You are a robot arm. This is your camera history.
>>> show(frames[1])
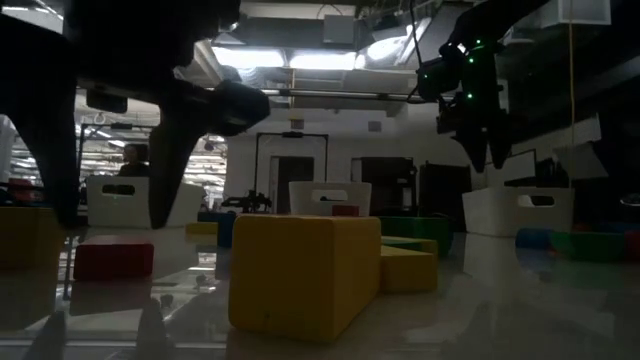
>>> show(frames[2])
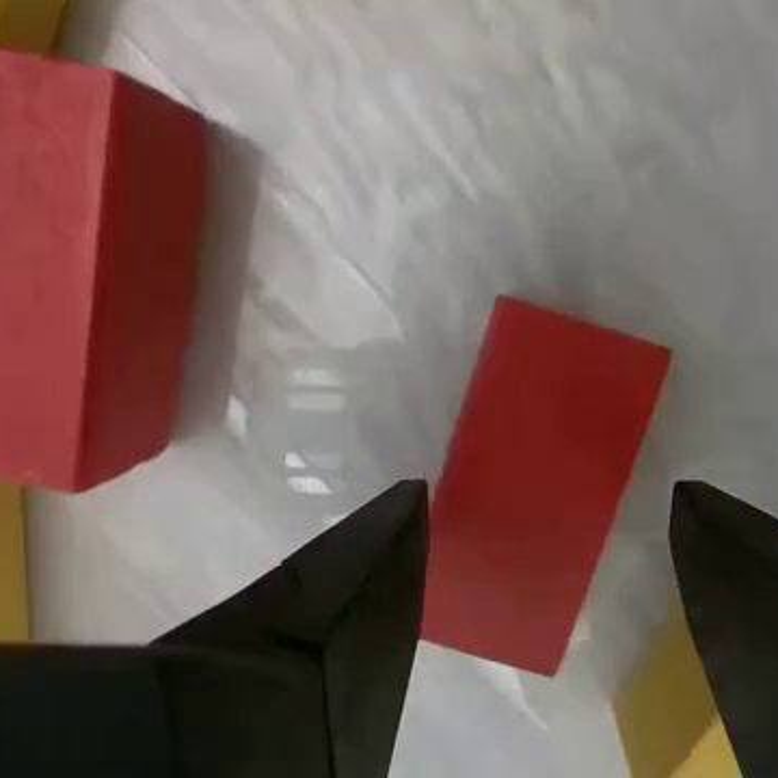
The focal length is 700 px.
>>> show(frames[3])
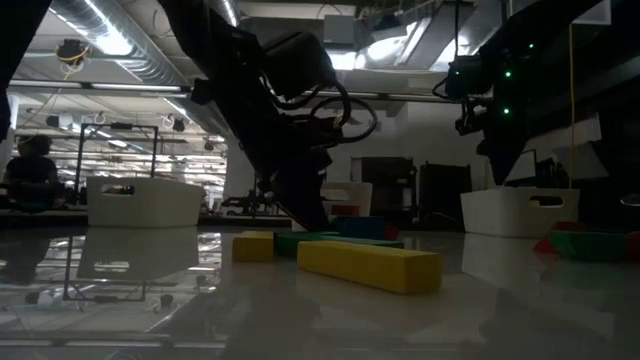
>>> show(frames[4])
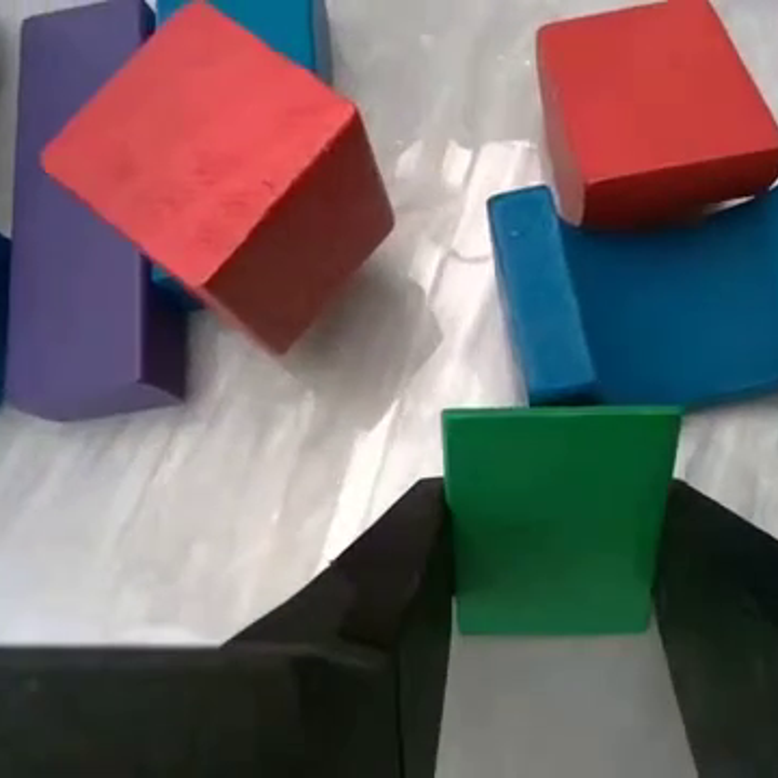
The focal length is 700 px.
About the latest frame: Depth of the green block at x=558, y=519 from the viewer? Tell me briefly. The camera is separated from the green block at x=558, y=519 by 9.4 cm.
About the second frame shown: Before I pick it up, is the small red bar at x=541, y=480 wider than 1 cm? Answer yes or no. yes
